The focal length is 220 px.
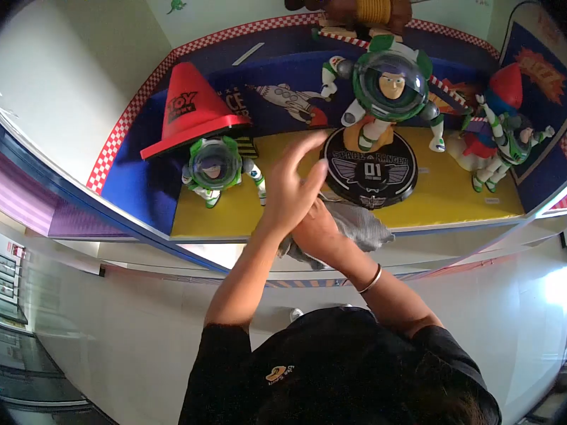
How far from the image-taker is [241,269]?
0.309 m

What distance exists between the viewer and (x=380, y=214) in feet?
1.211

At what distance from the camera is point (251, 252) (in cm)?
29.8

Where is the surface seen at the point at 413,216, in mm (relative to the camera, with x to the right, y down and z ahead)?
(242, 6, 357)

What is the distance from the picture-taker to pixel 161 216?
434 millimetres

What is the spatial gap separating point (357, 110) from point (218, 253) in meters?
0.559

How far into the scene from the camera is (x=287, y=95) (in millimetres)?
394

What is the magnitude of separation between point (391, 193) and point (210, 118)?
1.074 feet

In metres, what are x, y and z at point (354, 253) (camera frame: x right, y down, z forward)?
(0.111, 0.064, 0.328)

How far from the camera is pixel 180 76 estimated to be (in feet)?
0.879

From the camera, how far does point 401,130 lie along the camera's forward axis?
1.352 feet

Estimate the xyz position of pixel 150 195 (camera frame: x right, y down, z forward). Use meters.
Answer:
(-0.283, -0.038, 0.404)

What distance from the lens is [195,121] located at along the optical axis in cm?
25.6

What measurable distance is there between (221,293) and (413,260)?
31.31 inches

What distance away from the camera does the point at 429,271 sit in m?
0.927

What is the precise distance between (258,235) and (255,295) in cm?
10.4
